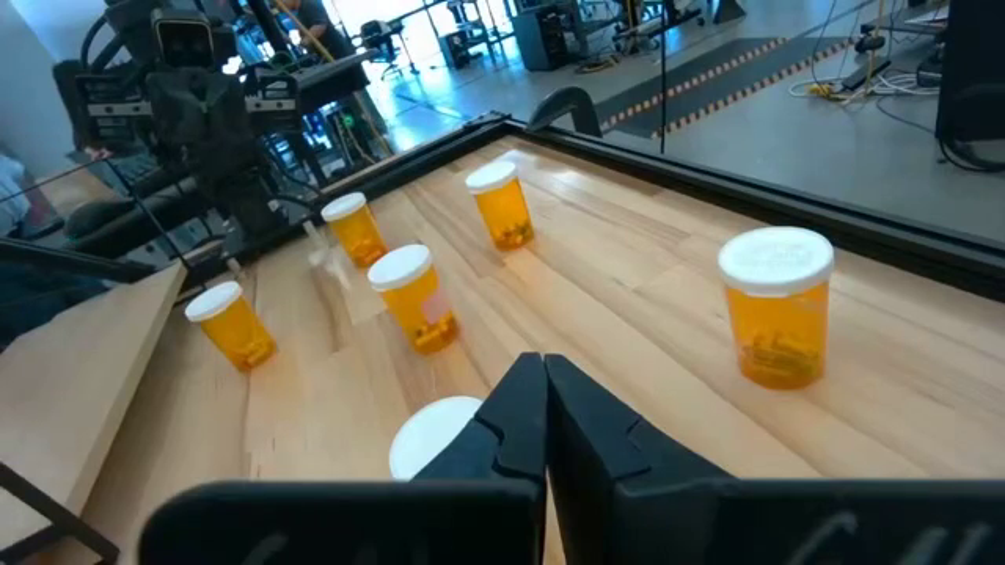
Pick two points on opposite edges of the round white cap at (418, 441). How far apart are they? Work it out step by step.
True size ≈ 4.0 cm
Opposite edges: (391, 469), (463, 397)
Size in pixels = √((463 − 391)² + (469 − 397)²) = 102 px
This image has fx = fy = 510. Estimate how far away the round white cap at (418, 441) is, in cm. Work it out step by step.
Distance from the camera = focal length × true size ÷ size in pixels = 510 × 4.0 ÷ 102 = 20.0 cm
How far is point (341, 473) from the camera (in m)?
0.294
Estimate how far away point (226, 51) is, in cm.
48.9
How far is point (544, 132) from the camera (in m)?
0.643
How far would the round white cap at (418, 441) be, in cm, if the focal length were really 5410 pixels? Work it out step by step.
Distance from the camera = focal length × true size ÷ size in pixels = 5410 × 4.0 ÷ 102 = 212.2 cm
